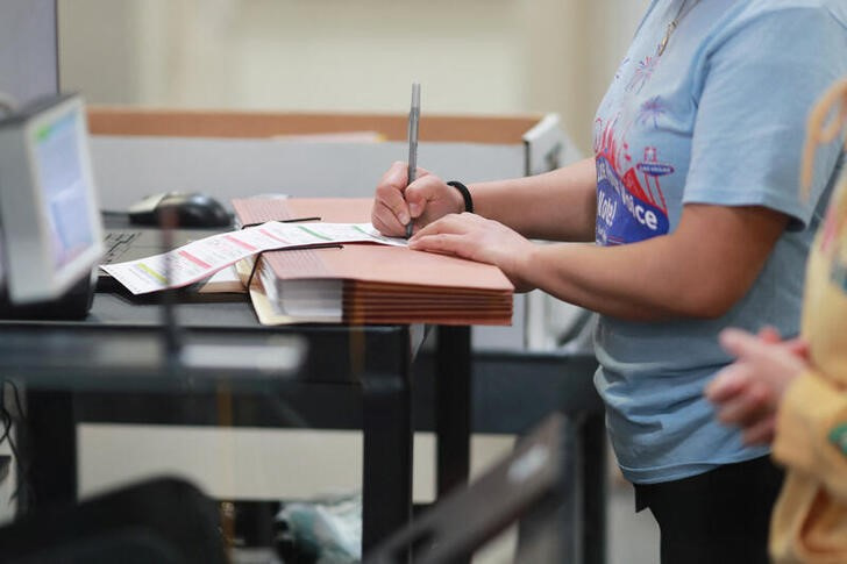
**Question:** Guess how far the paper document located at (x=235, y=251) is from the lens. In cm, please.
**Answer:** The paper document located at (x=235, y=251) sits about 172 cm away.

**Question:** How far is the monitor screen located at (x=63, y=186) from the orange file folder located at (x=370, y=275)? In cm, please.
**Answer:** 34 cm

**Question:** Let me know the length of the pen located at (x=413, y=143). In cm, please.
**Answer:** Probably 16 cm.

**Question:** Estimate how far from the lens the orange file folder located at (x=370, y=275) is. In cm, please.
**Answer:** The camera is 157 cm from the orange file folder located at (x=370, y=275).

